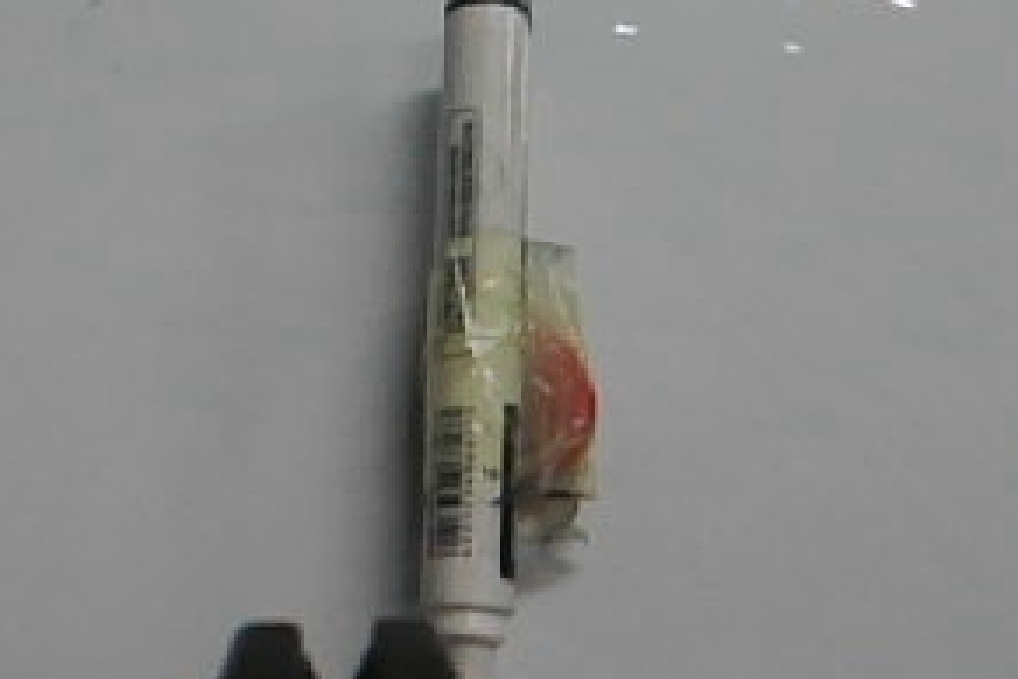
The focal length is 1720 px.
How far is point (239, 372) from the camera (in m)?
0.302
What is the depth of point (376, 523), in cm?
29.3
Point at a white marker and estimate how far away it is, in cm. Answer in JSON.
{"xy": [477, 299], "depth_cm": 28.1}
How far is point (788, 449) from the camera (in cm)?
29.9
